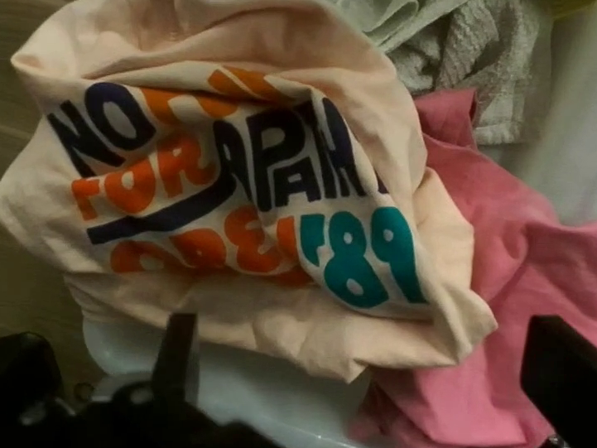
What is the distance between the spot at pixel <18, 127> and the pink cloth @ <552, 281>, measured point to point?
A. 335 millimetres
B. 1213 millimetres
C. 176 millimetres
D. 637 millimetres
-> D. 637 millimetres
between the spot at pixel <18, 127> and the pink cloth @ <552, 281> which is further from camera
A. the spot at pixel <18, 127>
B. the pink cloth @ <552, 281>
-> A. the spot at pixel <18, 127>
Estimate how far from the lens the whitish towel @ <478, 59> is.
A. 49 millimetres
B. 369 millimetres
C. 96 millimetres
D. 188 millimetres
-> B. 369 millimetres
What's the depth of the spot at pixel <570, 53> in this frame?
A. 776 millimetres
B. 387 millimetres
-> B. 387 millimetres
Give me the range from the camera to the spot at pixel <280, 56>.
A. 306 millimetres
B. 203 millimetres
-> A. 306 millimetres
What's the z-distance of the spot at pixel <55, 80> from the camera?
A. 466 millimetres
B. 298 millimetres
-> B. 298 millimetres
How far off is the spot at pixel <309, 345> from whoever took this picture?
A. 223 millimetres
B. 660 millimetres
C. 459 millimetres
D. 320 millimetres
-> D. 320 millimetres
